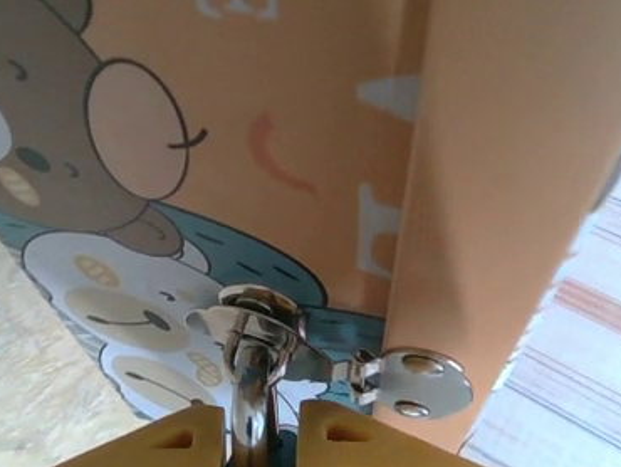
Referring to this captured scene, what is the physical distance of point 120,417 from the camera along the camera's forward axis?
24.3cm

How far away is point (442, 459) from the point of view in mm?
75

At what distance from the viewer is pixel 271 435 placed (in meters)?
0.075

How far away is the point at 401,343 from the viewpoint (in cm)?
7.9

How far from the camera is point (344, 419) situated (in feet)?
0.283

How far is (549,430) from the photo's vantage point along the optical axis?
705mm

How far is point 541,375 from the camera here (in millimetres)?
720

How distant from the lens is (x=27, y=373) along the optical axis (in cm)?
18.1

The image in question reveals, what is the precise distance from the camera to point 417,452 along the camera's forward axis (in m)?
0.077

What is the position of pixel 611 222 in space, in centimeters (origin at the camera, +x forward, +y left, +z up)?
(74.8, -32.9, 1.3)

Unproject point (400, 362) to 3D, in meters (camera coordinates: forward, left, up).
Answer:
(0.082, -0.011, -0.016)
